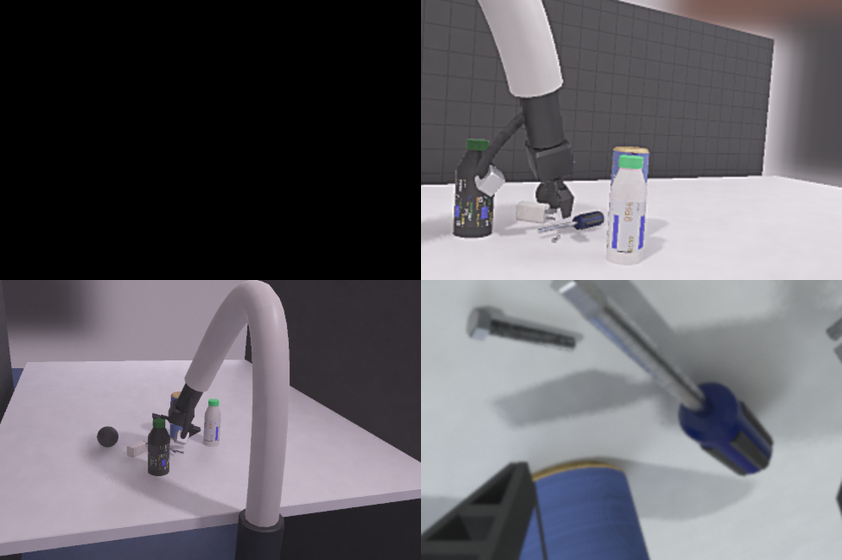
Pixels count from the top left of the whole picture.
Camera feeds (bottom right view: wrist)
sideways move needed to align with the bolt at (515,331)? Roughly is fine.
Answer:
Left 0.04 m.
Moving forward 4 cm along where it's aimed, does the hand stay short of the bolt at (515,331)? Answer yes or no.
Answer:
No.
